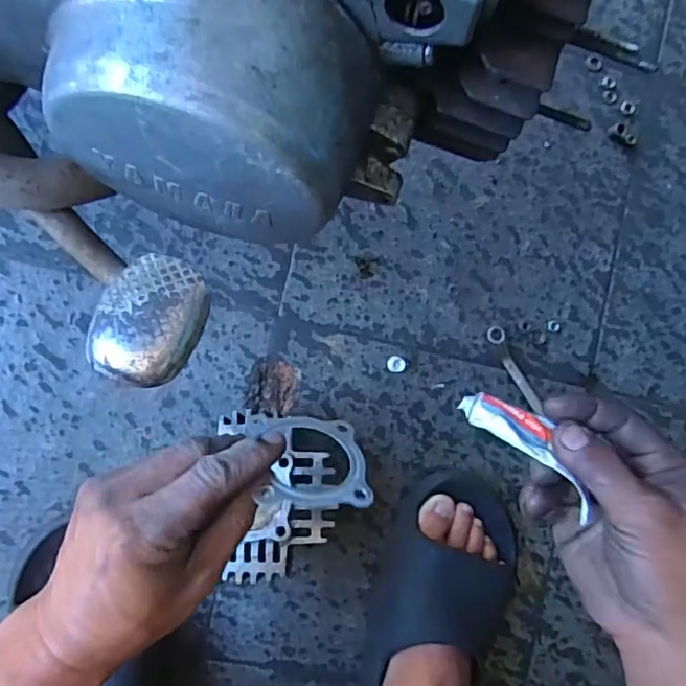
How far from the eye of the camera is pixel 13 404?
1.586 feet

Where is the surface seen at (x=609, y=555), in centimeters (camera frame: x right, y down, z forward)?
(13.9, 11.1, 31.1)

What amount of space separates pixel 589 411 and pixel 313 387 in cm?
25.3

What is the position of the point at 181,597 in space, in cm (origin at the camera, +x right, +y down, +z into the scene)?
(-7.6, 12.0, 28.2)

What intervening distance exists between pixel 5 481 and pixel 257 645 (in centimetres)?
25.1

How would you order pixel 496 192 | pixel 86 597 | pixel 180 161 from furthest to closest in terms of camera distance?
pixel 496 192
pixel 86 597
pixel 180 161

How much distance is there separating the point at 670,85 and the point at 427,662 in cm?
55.8

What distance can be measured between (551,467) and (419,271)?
254 mm

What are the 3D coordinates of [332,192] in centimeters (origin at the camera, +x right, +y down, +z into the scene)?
(-0.4, -6.1, 24.3)

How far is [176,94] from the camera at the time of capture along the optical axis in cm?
19.4

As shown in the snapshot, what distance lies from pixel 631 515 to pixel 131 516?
9.38 inches

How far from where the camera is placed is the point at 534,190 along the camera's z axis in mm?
544

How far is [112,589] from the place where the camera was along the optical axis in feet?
0.865

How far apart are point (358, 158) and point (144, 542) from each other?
0.629 feet

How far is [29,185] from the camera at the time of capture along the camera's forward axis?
30.9 cm

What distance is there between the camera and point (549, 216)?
54.5cm

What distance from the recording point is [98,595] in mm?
265

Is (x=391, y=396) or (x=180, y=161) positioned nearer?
(x=180, y=161)

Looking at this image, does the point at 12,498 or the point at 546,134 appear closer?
the point at 12,498

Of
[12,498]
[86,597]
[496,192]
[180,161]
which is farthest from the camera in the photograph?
[496,192]

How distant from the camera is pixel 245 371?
1.675 ft

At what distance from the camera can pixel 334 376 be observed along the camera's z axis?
521 millimetres
